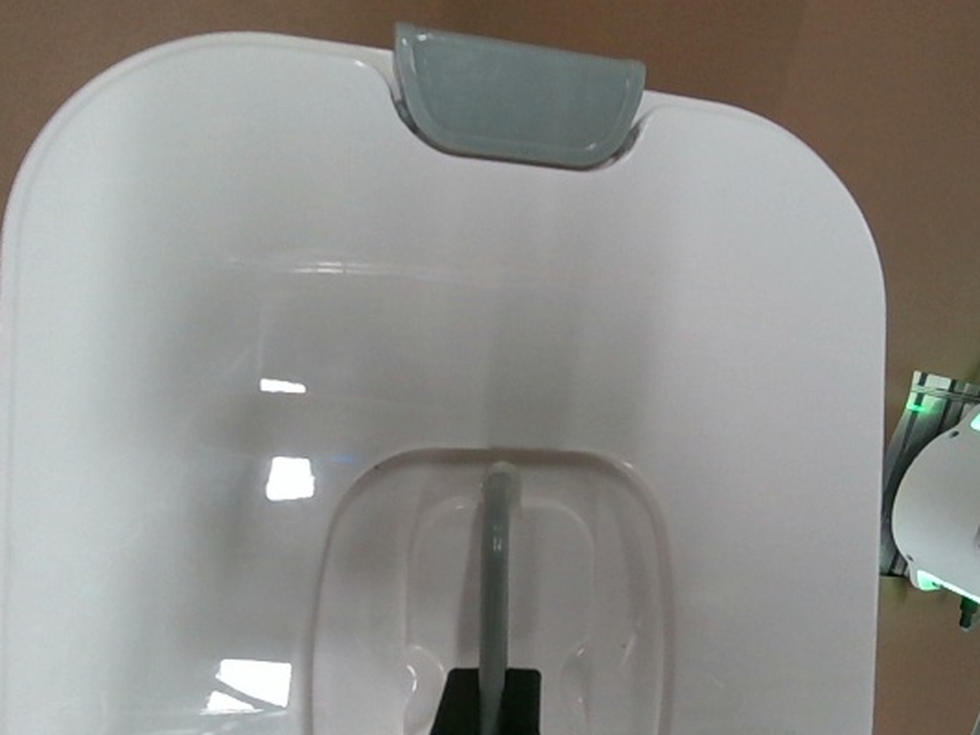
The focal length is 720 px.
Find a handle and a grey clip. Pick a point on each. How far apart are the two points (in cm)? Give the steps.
Handle: at (494, 546), depth ≈ 17.1 cm
Grey clip: at (520, 96), depth ≈ 16.5 cm
Gap across the image ≈ 10.5 cm
Depth gap = 17.1 - 16.5 = 0.6 cm
Straight-line distance = √(gap across the image² + depth gap²) = √(10.5² + 0.6²) = 10.5 cm
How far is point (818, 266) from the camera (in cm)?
18.3
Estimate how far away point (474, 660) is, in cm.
18.4
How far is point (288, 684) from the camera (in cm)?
18.3
